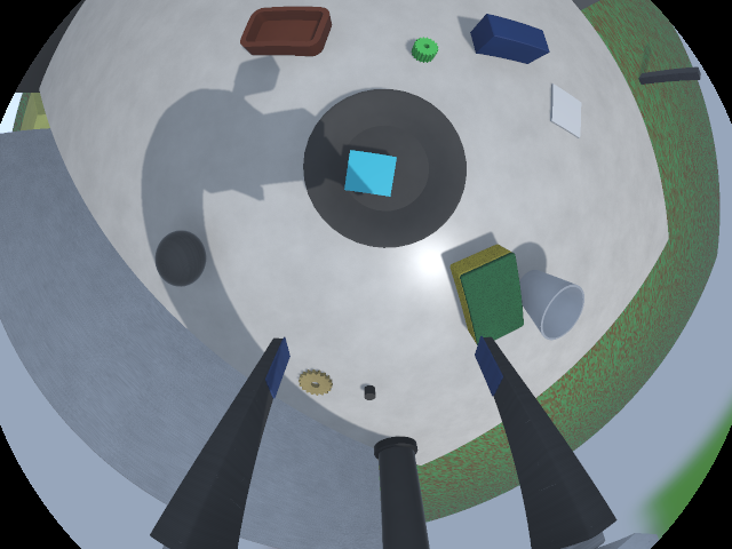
What's the range from the camera to the point at (172, 197)? Roughly is fine. 9 inches
Judging from the image, how far is the cup at pixel (559, 310) from the block at pixel (370, 173)? Roughly is fine. 12 inches
what is distance of the cup at pixel (559, 310) to the camera
Roughly is fine. 10 inches
I'd like the distance from the camera to the block at pixel (370, 173). Roughly is fine. 8 inches
I'm trying to figure out if the gear at pixel (318, 378) or the sponge at pixel (490, 292) is closer to the camera. Which? the sponge
Could you estimate how far the plate at pixel (416, 169) is from the camera? Roughly is fine. 9 inches
Where along the depth axis is the cap at pixel (370, 392), counting from the camera? Roughly is fine. 13 inches
